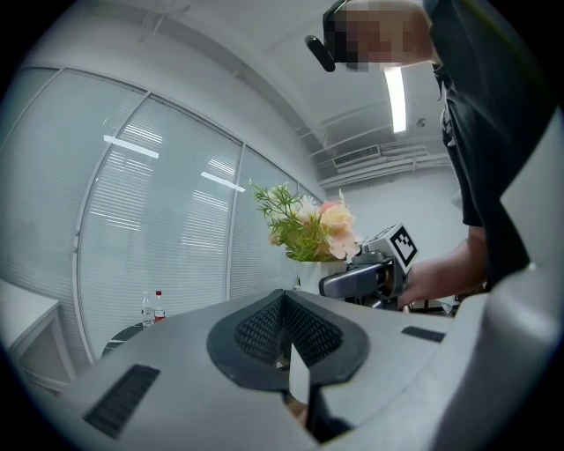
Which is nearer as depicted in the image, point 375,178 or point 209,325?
point 209,325

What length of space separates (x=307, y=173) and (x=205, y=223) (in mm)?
2086

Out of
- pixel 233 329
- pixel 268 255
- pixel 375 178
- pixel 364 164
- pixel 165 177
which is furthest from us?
pixel 375 178

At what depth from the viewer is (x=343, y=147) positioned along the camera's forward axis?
250.7cm

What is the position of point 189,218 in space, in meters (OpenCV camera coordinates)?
(-0.719, -0.053, 0.901)

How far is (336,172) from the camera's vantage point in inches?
108.20

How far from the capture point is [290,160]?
2.053 m

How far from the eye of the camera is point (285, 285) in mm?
1621

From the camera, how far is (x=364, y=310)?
66mm

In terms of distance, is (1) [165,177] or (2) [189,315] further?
(1) [165,177]

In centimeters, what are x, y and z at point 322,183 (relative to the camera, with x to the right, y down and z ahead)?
(90.3, -92.4, 283.2)

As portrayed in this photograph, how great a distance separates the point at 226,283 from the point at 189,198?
2.519 ft

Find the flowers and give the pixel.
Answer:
(308, 232)

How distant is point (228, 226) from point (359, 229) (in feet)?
8.199

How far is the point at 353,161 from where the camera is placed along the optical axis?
2222 mm

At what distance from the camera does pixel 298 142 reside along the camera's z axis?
2366 mm

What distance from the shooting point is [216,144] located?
3.631 ft

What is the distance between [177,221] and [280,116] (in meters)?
2.395
